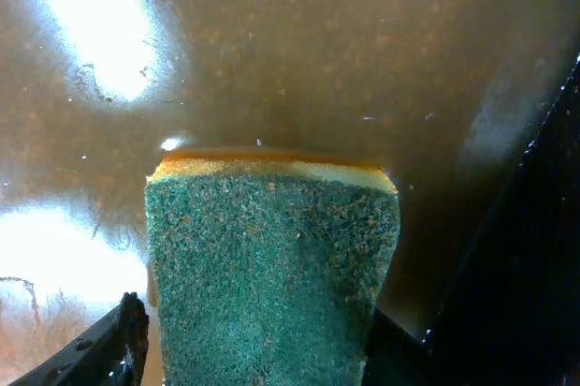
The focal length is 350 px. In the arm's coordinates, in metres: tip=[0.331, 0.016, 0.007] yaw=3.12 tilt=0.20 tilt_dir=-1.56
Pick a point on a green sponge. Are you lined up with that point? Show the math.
Green sponge: at (272, 272)
Going straight down, the gripper lands at: (241, 316)
Gap right in the picture ≈ 0.007 m
Gap up in the picture ≈ 0.020 m
Picture right, in the arm's axes = (cos(yaw), sin(yaw)) = (cos(3.12), sin(3.12)) = (-1.000, 0.022)
Picture up, in the arm's axes = (-sin(yaw), cos(yaw)) = (-0.022, -1.000)
Move = gap right × picture right + gap up × picture up = 0.007 × (-1.000, 0.022) + 0.020 × (-0.022, -1.000) = (-0.007, -0.020) m
New position = tip + move = (0.331, 0.016) + (-0.007, -0.020) = (0.324, -0.004) m
Length of the move = √((-0.007)² + (-0.020)²) = 0.021 m
Lined up (within 0.02 m)? 0.021 ≥ 0.02, so no
